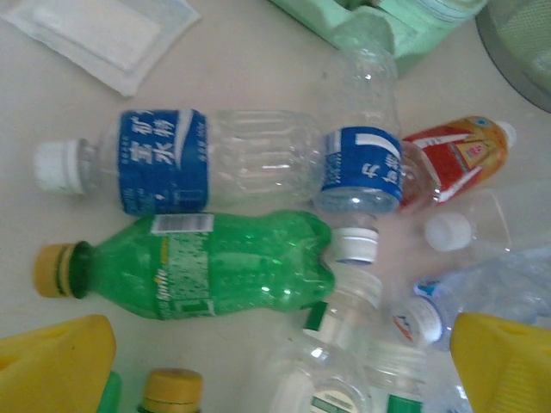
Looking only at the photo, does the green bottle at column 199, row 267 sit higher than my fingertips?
Yes.
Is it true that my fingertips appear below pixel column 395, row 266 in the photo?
Yes.
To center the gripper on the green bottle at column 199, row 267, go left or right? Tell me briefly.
The answer is left.
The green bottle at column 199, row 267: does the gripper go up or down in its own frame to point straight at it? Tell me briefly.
It's down in the gripper's frame.
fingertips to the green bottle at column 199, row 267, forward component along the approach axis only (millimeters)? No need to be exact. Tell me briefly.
About 70 millimeters along the axis.
